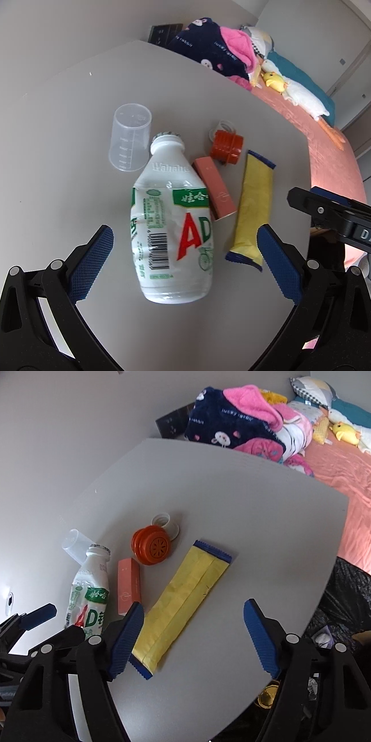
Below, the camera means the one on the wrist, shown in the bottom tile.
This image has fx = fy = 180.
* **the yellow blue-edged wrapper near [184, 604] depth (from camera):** 16.5 centimetres.
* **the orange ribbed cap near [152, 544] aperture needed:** 4.3 centimetres.
